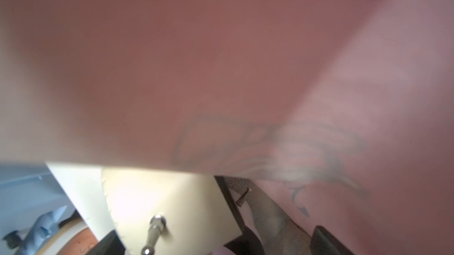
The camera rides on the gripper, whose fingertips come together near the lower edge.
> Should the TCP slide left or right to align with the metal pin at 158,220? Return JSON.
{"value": "left"}
